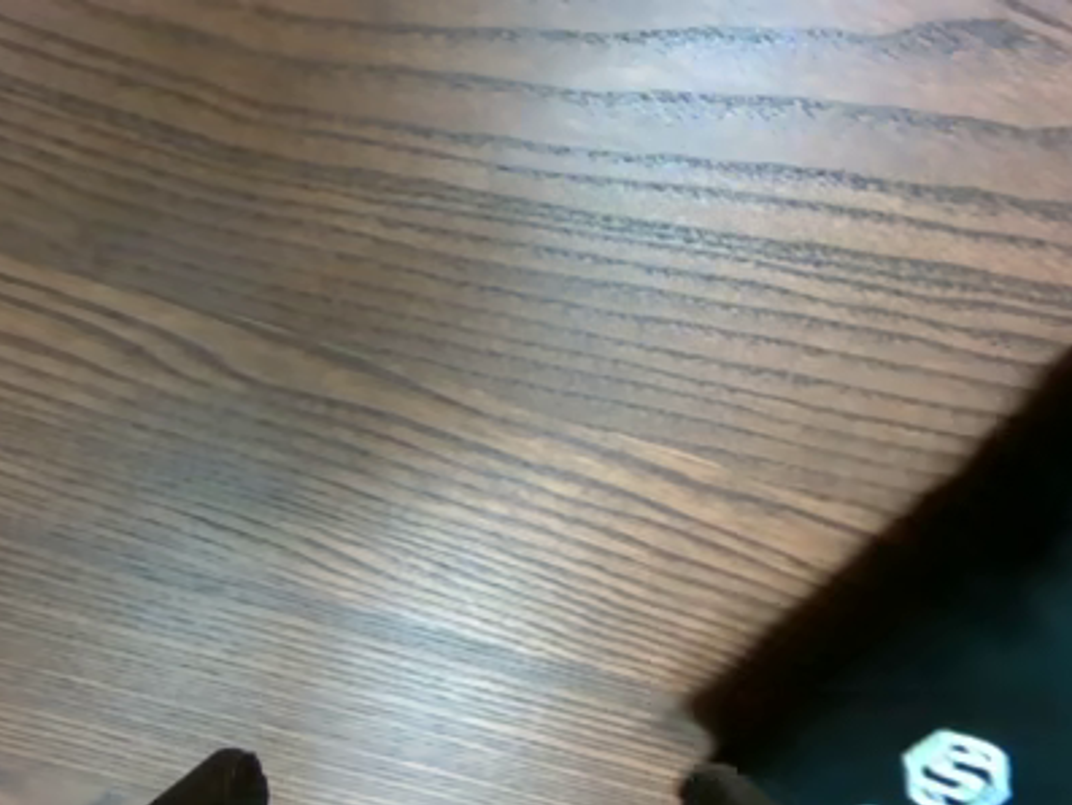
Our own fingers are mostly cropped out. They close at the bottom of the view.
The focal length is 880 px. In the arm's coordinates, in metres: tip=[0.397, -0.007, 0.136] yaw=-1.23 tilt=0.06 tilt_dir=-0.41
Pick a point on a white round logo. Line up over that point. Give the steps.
White round logo: at (959, 773)
Spot straight below the gripper: (455, 395)
Gap right in the image ≈ 0.135 m
Gap up in the image ≈ -0.094 m
Image right, in the arm's axes = (cos(yaw), sin(yaw)) = (cos(-1.23), sin(-1.23)) = (0.334, -0.942)
Image up, in the arm's axes = (-sin(yaw), cos(yaw)) = (0.942, 0.334)
Move = gap right · image right + gap up · image up = 0.135 · (0.334, -0.942) + (-0.094) · (0.942, 0.334) = (-0.043, -0.159) m
New position = tip + move = (0.397, -0.007) + (-0.043, -0.159) = (0.354, -0.166) m
Distance to move = √((-0.043)² + (-0.159)²) = 0.165 m
Lined up already (within 0.02 m)? 0.165 ≥ 0.02, so no
